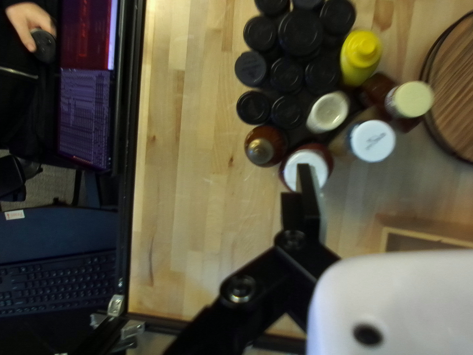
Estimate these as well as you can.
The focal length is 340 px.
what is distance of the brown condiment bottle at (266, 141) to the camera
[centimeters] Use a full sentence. From the lens, the brown condiment bottle at (266, 141) is about 40.8 centimeters away.
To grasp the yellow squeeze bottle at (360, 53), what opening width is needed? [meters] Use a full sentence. From the image, the width of the yellow squeeze bottle at (360, 53) is estimated at 0.046 meters.
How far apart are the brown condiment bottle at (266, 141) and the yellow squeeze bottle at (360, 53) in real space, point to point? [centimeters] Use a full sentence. The distance from the brown condiment bottle at (266, 141) to the yellow squeeze bottle at (360, 53) is 14.4 centimeters.
